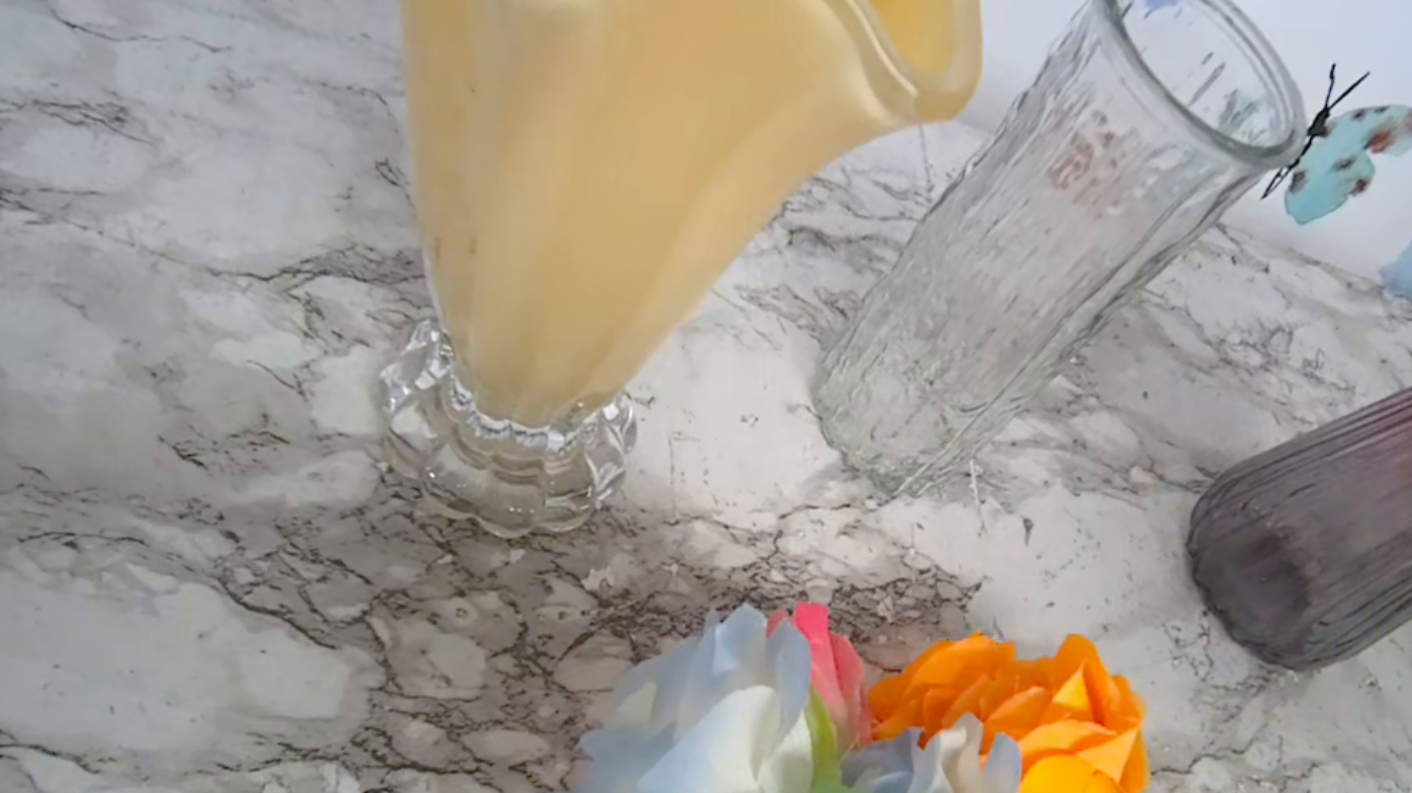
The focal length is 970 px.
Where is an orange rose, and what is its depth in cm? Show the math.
Location: (1060, 707)
Opposite edges: (920, 655), (1145, 779)
Size in the image = sqrt((1145 - 920)**2 + (779 - 655)**2) = 257 px
Physical size ~ 7.9 cm
Distance = focal length * physical size / size in the image = 970 * 7.9 / 257 = 29.8 cm
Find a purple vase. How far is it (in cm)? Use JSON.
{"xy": [1358, 520], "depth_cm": 40.9}
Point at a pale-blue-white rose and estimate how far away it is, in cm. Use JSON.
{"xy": [926, 772], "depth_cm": 24.4}
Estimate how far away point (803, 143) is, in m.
0.190
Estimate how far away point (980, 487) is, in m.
0.442
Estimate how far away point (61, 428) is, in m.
0.289
